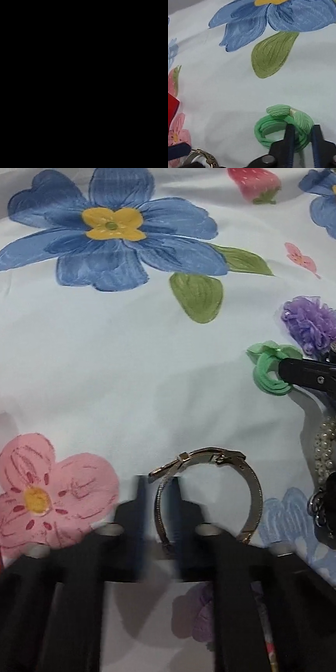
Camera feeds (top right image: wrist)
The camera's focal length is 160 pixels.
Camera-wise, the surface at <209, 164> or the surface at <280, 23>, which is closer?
surface at <209, 164>
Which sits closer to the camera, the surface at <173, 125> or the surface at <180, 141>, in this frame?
surface at <180, 141>
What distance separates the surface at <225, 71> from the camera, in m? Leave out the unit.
0.209
